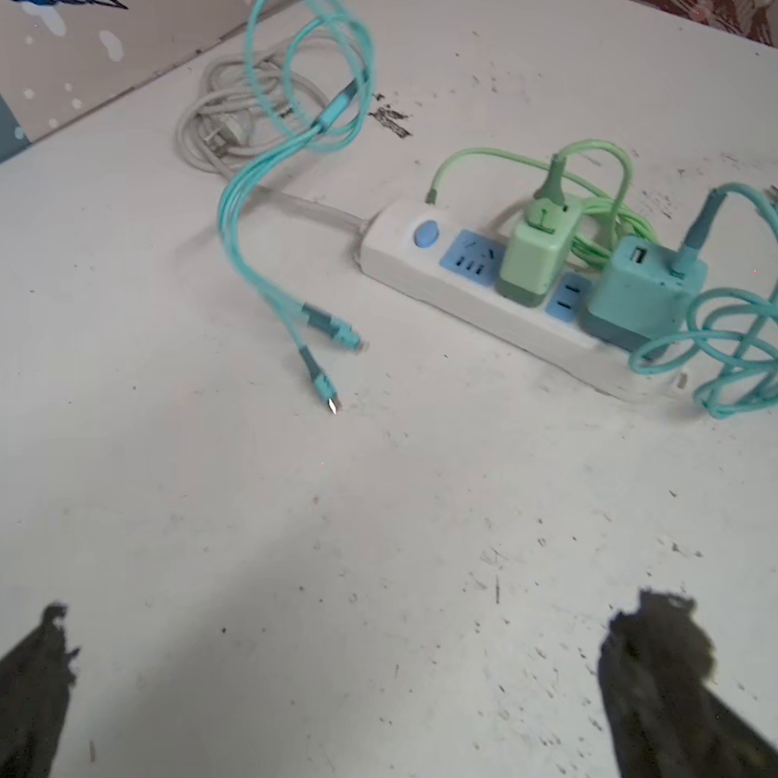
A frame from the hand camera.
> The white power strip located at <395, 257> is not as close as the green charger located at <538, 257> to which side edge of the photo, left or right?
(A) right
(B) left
A
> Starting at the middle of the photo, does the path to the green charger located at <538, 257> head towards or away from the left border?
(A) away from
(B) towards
A
